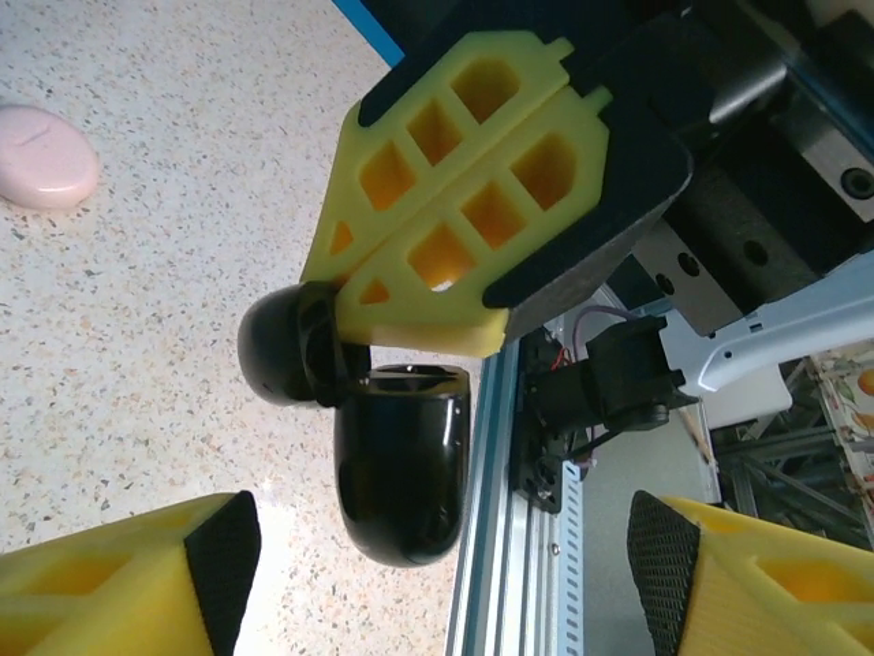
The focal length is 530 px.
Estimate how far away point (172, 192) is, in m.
0.308
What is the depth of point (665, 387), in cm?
41.5
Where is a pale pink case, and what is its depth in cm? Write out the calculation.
Location: (44, 153)
Edges: (49, 112), (49, 209)
Size in the image = 209 - 112 = 97 px
Real size ≈ 4.7 cm
Depth = focal length × real size / size in the image = 530 × 4.7 / 97 = 25.7 cm
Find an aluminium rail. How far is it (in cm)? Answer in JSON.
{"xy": [508, 520], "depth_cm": 43.6}
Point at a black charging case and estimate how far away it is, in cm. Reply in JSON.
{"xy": [399, 466], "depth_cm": 7.7}
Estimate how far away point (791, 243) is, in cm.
10.0
